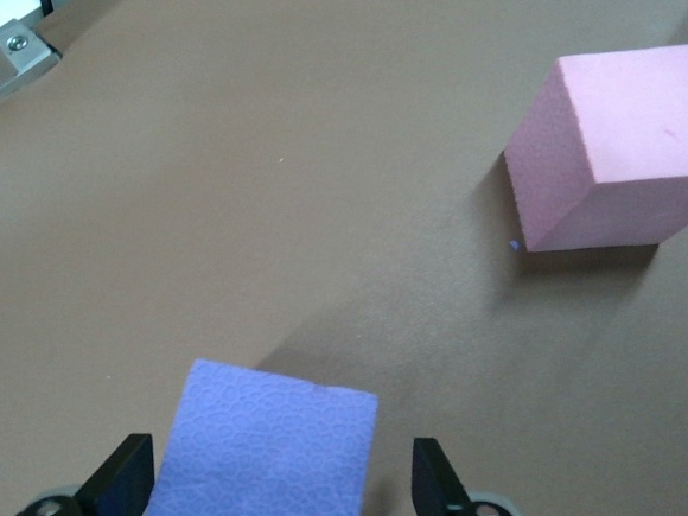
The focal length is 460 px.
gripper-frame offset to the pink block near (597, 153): 0.11m right; 0.11m up; 0.01m forward
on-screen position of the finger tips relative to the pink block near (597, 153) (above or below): below
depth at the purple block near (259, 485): 0.13m
